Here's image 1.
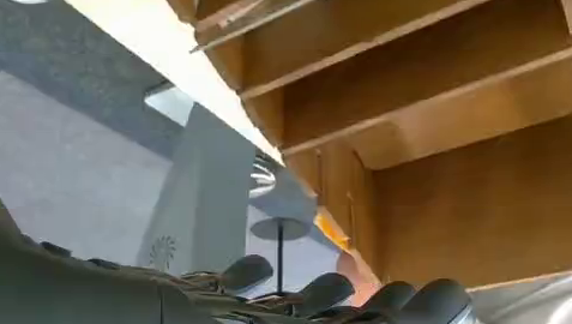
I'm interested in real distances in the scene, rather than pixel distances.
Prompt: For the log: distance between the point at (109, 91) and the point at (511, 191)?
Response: About 61.1in.

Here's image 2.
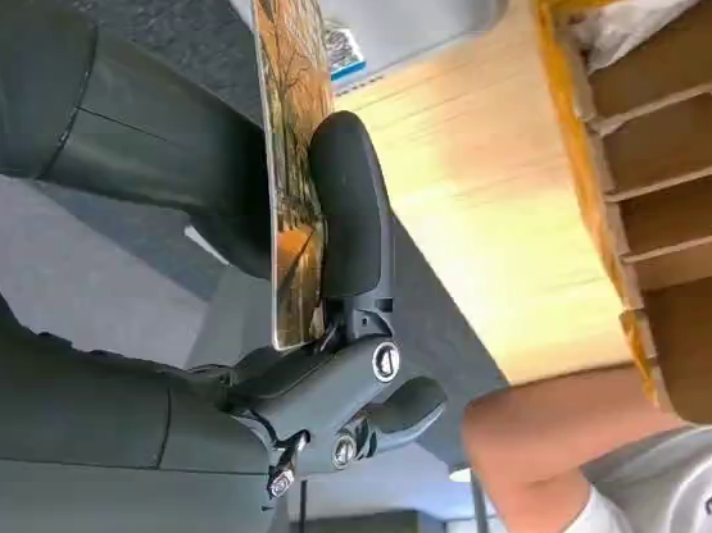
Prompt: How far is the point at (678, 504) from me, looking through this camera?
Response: It's 25.9in away.

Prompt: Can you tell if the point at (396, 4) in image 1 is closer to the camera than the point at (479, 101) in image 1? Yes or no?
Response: yes

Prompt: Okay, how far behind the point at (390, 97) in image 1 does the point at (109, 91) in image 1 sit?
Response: by 56.8in

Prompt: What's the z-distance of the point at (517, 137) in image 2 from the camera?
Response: Estimated at 11.0in.

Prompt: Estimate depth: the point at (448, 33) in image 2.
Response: About 7.9in from the camera.

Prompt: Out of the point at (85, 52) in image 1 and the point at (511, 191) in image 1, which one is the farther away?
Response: The point at (85, 52) in image 1 is further.

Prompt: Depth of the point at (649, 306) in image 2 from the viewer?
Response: It's about 9.9in away.

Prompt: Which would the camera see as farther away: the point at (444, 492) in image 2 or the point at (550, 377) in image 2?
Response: Farther: the point at (444, 492) in image 2

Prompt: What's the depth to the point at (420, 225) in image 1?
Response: Looks like 8.7in.

